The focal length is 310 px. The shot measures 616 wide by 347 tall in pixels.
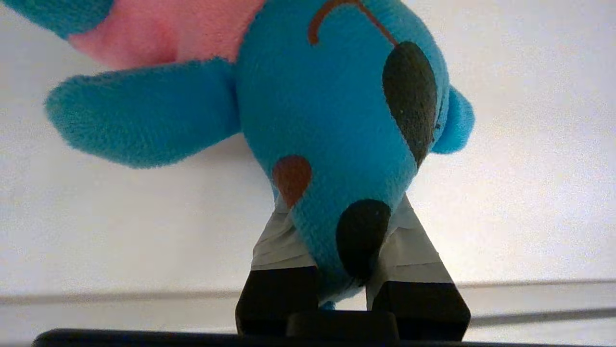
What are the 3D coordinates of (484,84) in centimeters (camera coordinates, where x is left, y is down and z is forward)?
(-13.7, -7.2, 24.0)

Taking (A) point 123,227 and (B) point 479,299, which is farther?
(B) point 479,299

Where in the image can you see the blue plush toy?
(337,145)

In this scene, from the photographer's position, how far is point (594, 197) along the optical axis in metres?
0.27

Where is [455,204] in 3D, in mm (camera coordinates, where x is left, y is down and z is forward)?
(-113, 20, 239)

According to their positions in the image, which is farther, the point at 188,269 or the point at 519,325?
the point at 519,325

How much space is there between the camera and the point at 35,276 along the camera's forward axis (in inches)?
6.92

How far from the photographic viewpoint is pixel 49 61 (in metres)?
0.17

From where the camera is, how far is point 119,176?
0.592ft

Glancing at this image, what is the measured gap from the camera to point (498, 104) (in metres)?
0.24

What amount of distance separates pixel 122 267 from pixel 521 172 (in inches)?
11.77

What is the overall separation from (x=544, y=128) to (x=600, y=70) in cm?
8.0

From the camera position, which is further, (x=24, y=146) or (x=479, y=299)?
(x=479, y=299)

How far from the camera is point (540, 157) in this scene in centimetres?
25.7

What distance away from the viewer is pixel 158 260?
19.1 cm

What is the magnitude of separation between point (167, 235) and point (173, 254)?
0.49 inches

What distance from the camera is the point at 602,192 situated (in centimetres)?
27.6

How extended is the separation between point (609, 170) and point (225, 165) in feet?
1.09
